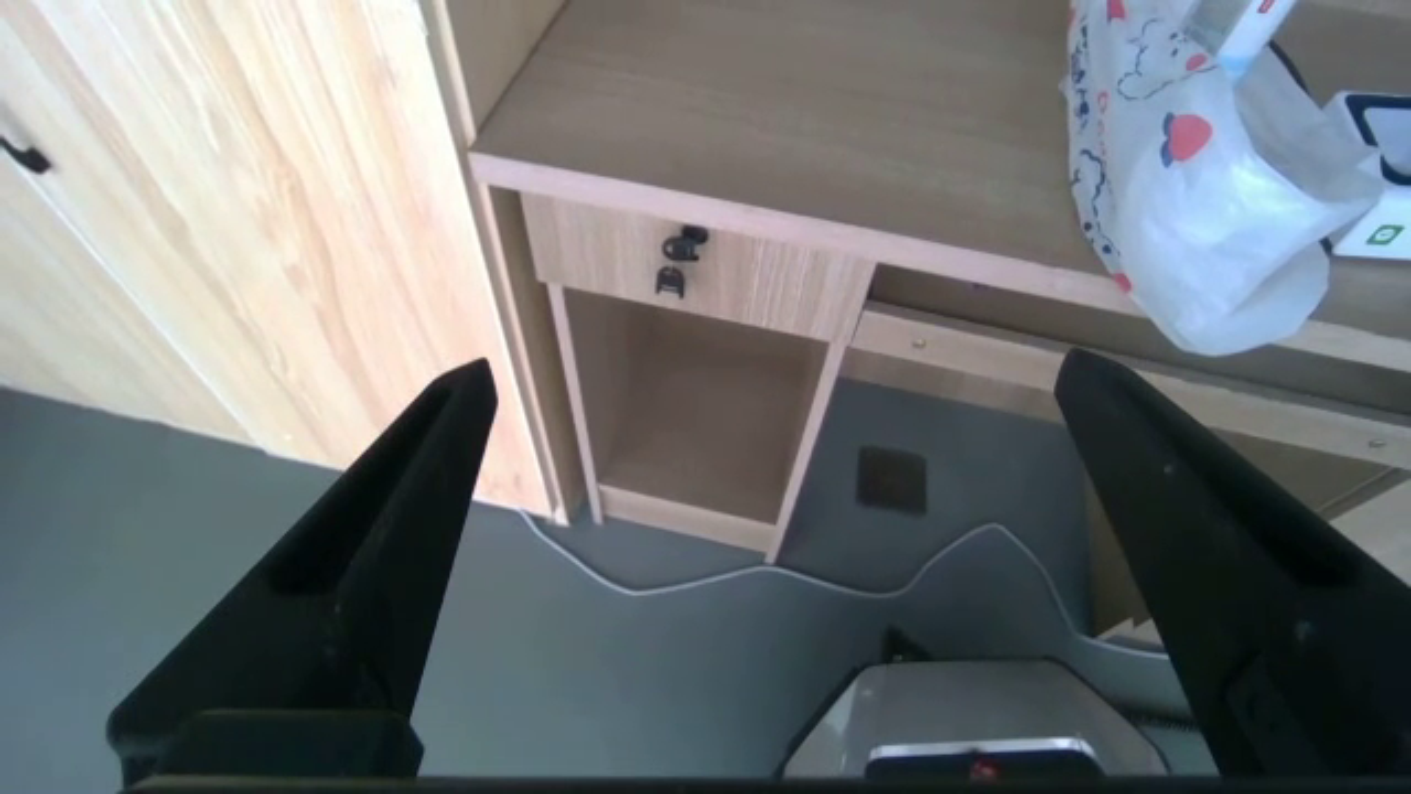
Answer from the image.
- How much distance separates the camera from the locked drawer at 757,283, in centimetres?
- Roughly 59.1 centimetres.
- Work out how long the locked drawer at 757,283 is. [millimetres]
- Roughly 275 millimetres.
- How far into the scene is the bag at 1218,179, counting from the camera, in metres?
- Roughly 0.391 metres.
